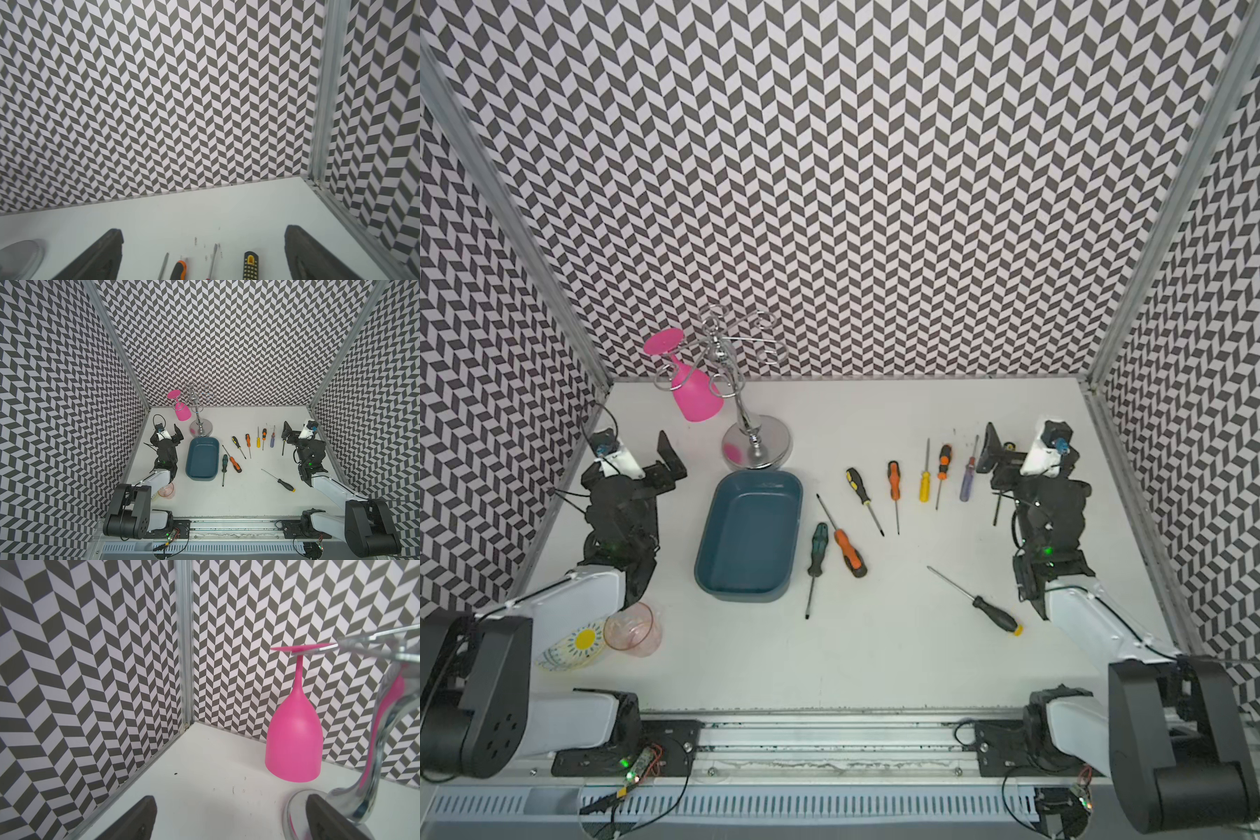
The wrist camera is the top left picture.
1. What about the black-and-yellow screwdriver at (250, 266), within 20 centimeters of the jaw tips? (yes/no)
No.
